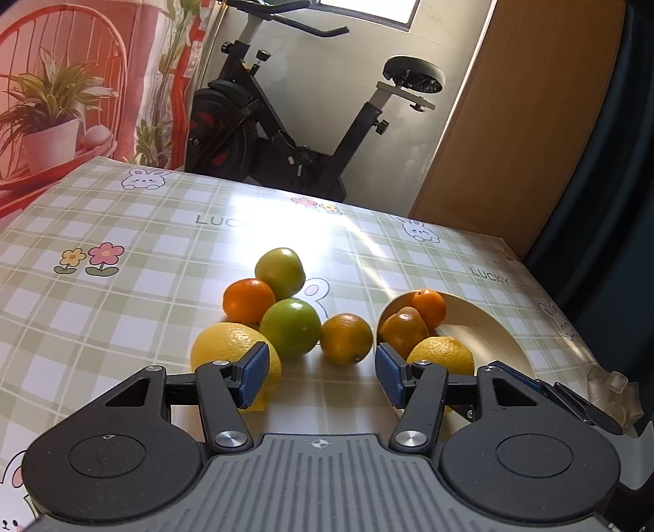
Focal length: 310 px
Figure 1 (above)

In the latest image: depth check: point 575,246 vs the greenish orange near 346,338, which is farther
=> point 575,246
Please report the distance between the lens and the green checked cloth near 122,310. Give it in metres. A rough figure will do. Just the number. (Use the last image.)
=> 0.22
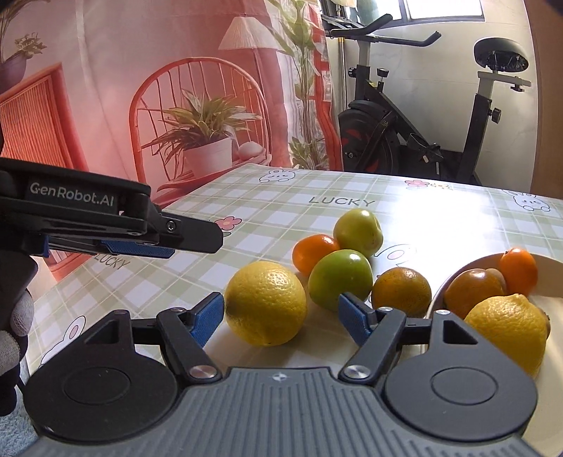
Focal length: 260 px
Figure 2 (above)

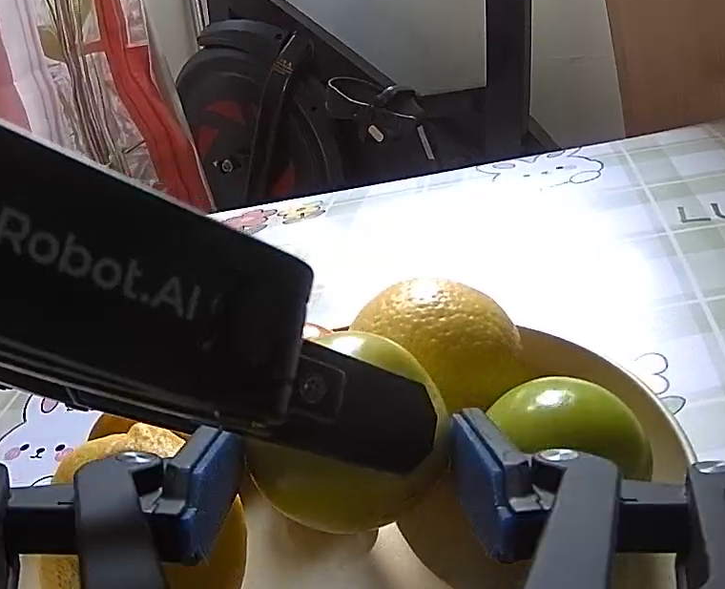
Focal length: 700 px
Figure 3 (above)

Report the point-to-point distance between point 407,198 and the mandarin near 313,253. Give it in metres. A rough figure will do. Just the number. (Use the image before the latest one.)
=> 0.20
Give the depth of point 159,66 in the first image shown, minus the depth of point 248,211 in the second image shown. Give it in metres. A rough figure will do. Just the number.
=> 0.24
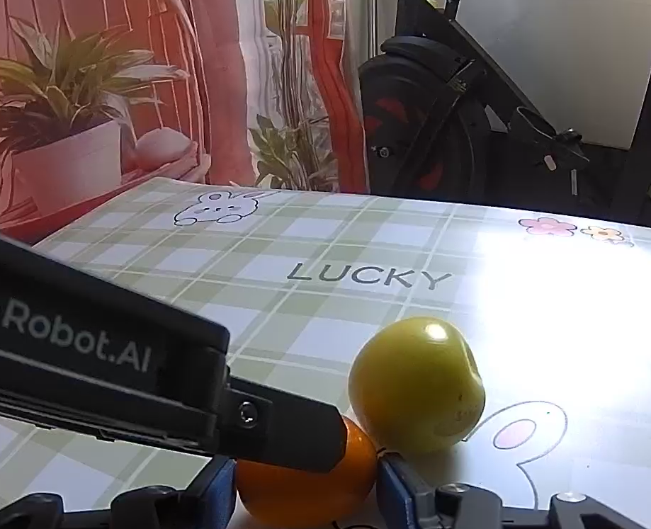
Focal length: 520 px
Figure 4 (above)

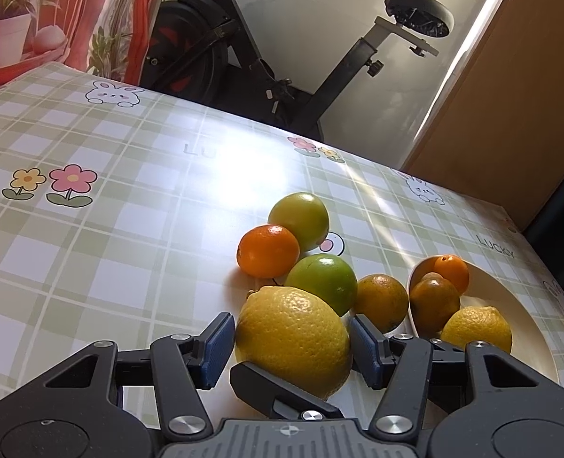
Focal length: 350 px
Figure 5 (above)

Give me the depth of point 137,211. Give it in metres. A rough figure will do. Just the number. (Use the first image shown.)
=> 0.33
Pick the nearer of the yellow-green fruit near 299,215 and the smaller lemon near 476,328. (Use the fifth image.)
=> smaller lemon
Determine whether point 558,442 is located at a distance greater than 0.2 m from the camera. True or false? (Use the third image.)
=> false
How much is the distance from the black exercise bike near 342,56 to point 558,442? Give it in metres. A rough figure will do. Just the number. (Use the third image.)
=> 1.05
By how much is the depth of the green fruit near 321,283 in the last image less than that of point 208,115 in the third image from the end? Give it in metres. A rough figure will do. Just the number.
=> 1.13
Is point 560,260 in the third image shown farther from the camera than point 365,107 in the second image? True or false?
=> false
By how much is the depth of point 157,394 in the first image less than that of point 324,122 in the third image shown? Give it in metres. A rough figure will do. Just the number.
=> 1.13
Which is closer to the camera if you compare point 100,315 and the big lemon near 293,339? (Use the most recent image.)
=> big lemon near 293,339
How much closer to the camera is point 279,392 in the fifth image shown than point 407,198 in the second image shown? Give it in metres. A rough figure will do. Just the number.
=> 0.23
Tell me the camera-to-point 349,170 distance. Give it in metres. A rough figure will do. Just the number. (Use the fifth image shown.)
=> 0.45
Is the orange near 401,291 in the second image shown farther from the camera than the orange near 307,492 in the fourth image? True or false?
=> true
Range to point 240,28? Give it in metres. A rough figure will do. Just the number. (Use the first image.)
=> 1.04
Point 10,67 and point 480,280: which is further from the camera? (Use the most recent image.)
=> point 10,67
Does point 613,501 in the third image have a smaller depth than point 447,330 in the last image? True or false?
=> true
